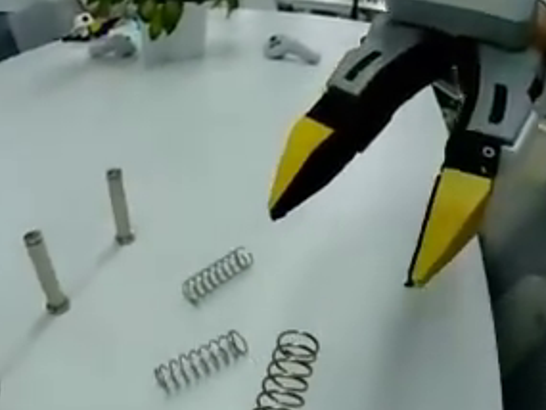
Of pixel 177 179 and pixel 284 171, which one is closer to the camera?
pixel 284 171

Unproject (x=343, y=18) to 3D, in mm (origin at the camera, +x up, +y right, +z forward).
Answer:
(1591, 588, 3137)

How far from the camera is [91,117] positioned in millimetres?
519

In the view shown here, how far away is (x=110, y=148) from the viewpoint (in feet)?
1.417

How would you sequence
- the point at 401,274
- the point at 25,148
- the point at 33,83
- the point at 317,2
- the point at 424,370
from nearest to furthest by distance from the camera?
the point at 424,370, the point at 401,274, the point at 25,148, the point at 33,83, the point at 317,2

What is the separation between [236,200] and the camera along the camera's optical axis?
0.350m

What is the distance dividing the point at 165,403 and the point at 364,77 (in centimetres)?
19.1

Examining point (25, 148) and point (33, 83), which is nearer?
point (25, 148)

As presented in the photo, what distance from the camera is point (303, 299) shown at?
254 millimetres

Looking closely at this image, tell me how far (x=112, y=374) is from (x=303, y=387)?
4.16 inches

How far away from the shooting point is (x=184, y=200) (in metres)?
0.345

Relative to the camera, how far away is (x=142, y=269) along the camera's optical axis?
0.269 meters

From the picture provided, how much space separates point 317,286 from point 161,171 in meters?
0.204

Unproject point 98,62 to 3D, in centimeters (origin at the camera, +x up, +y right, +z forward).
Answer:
(34.2, -39.4, 83.9)

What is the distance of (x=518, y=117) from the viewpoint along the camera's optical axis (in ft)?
0.494

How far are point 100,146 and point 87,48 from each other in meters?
0.762

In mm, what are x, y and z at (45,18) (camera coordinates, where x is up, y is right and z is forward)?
(741, -836, 1242)

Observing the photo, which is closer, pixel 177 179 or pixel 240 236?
pixel 240 236

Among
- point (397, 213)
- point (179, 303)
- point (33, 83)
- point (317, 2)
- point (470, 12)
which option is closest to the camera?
point (470, 12)

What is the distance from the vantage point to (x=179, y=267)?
0.273 meters

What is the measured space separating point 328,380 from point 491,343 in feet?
0.387

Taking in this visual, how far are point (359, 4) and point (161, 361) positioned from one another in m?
3.301

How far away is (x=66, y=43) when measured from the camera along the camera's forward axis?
115.5cm
